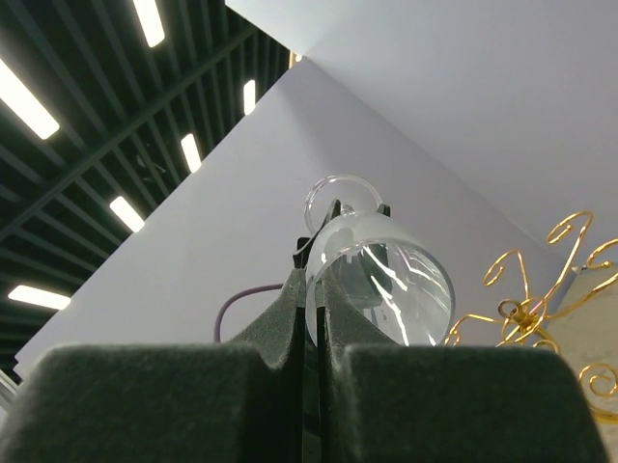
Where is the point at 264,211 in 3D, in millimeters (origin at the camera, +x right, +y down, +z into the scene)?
(-127, -62, 942)

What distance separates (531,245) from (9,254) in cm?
276.0

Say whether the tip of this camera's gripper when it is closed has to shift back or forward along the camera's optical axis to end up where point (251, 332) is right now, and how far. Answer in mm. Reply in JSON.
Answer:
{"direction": "back", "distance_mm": 63}

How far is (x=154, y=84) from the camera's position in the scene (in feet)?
7.50

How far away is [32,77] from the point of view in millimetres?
1678

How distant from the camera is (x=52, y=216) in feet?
7.75

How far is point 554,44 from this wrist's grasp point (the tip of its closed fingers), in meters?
0.69

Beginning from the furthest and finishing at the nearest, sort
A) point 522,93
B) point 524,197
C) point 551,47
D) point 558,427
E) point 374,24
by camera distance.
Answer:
point 524,197
point 374,24
point 522,93
point 551,47
point 558,427

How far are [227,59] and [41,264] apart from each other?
1938 mm

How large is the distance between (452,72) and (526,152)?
0.771 ft

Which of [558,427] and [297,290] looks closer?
[558,427]

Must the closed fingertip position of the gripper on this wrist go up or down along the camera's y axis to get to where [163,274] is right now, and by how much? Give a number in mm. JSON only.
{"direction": "down", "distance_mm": 73}

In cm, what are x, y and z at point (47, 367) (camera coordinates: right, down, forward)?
(-2.5, 1.2, 3.4)

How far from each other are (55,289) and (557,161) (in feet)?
11.12

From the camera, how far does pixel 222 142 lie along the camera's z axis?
3.182 feet

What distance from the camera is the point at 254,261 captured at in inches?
35.94

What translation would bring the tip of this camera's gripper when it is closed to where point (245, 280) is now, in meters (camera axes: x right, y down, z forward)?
(-0.164, 0.088, 0.752)

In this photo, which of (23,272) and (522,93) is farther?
(23,272)

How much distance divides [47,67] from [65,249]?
145.5 centimetres

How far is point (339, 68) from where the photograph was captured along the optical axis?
0.99m

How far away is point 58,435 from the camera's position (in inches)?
1.20

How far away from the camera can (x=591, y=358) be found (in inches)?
27.75

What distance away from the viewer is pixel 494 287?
0.95 metres

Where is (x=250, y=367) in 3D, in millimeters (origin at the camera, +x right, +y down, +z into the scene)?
(-6, 12, 36)

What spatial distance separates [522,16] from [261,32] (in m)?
2.56

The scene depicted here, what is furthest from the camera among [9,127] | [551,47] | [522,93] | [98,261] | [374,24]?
[98,261]

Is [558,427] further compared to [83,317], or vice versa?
[83,317]
